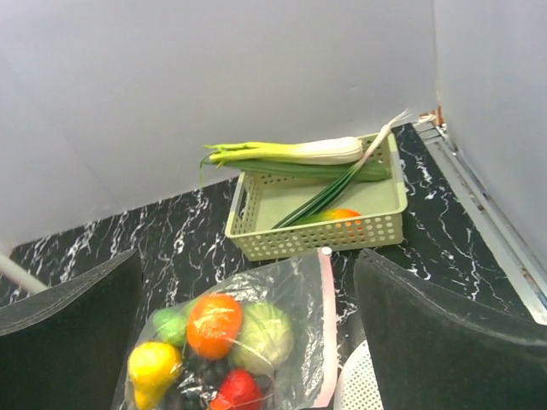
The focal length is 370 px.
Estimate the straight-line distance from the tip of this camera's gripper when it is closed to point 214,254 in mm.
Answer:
594

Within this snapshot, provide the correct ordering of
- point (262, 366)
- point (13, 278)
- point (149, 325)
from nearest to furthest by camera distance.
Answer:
point (262, 366)
point (149, 325)
point (13, 278)

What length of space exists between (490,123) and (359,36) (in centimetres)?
28.5

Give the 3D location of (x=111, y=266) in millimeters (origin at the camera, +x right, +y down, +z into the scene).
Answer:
(-53, 20, 118)

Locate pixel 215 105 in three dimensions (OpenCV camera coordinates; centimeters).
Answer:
(-12.3, -21.0, 77.9)

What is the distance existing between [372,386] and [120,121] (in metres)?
0.693

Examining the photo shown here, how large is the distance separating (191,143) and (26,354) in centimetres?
79.5

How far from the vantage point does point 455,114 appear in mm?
707

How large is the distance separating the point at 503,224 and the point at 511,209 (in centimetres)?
2.5

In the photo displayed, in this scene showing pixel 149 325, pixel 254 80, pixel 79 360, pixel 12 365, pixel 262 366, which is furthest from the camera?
pixel 254 80

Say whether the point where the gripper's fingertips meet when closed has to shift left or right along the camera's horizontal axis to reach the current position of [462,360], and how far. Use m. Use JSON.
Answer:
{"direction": "right", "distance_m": 0.048}

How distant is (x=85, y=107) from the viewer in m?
0.756

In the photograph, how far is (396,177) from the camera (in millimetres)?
599

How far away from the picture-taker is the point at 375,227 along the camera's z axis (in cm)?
57.9

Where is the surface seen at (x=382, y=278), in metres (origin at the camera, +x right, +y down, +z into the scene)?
(0.034, 0.023, 0.117)

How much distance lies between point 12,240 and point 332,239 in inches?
36.53

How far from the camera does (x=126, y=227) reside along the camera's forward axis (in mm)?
897

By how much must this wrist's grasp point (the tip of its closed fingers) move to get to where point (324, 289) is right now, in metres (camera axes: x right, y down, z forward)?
(0.078, 0.092, 0.351)

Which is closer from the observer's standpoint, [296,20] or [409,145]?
[296,20]

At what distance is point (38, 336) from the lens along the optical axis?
73 mm

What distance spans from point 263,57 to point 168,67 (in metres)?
0.186

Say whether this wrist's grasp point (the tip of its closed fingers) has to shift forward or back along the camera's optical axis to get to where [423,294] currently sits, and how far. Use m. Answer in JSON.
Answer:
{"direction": "back", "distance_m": 0.050}

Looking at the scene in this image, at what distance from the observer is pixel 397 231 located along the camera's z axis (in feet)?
1.908

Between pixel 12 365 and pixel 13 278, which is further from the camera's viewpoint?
pixel 13 278

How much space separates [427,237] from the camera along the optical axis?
59.6cm

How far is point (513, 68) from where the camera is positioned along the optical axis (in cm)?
47.4

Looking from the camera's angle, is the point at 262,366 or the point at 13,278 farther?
the point at 13,278
